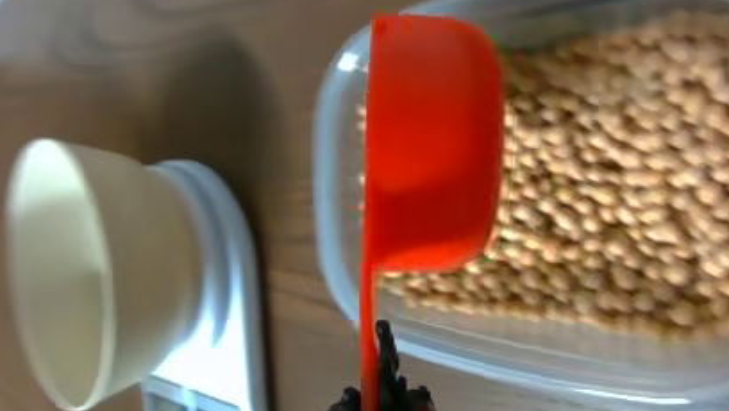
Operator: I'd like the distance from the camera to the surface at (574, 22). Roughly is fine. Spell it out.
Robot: Seventeen centimetres.
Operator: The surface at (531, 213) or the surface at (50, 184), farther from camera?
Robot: The surface at (50, 184).
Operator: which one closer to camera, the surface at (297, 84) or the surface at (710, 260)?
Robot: The surface at (710, 260).
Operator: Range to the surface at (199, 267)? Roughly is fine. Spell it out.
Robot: Thirty-five centimetres.
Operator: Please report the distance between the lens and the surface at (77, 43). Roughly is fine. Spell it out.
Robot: Fifty-six centimetres.
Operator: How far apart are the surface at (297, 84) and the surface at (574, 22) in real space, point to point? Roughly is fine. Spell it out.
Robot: Twenty centimetres.
